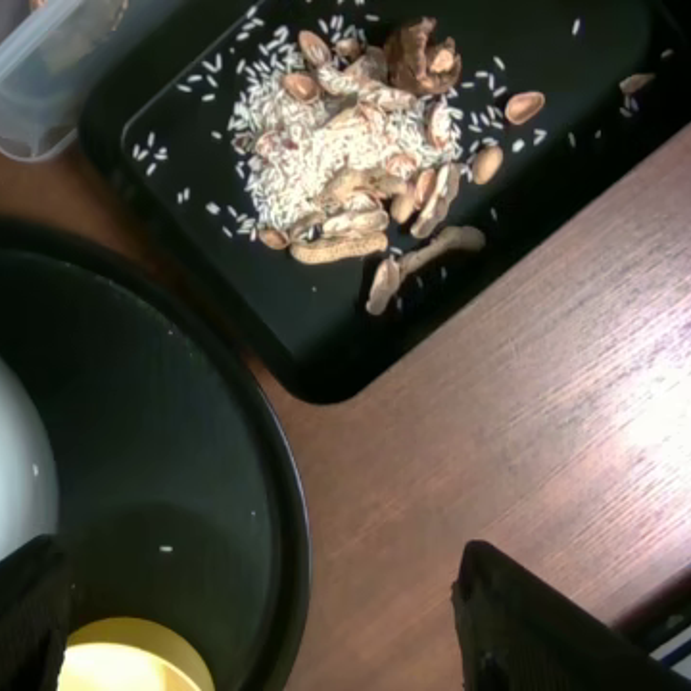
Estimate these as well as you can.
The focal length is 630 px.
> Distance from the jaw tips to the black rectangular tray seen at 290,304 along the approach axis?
roughly 9.2 in
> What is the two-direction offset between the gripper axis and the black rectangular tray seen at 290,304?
right 0.6 in and down 1.8 in
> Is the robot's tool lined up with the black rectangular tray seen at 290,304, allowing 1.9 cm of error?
no
